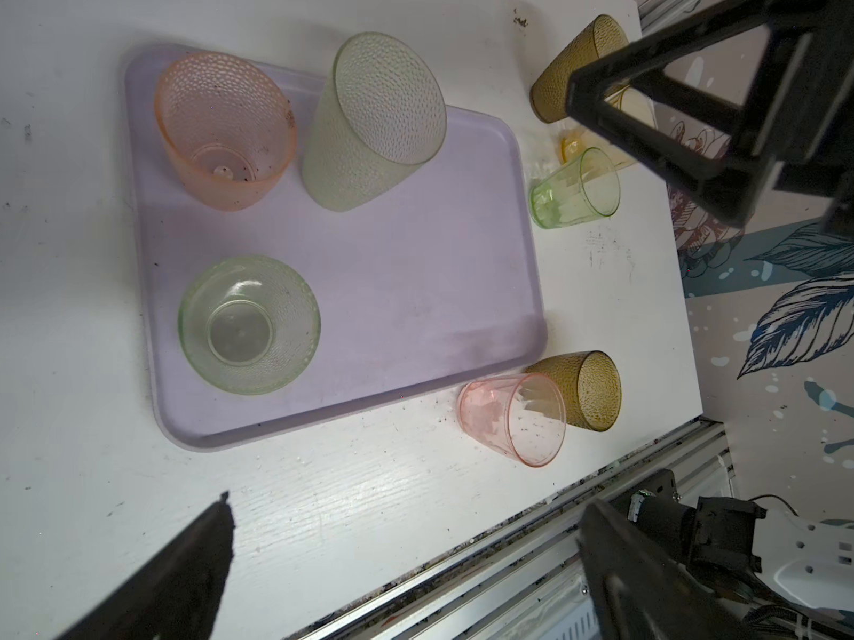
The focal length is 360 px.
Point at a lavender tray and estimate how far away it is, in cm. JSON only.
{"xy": [416, 268], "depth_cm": 35.2}
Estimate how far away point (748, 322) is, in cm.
60.3
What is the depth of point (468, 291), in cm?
38.1
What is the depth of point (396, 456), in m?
0.323
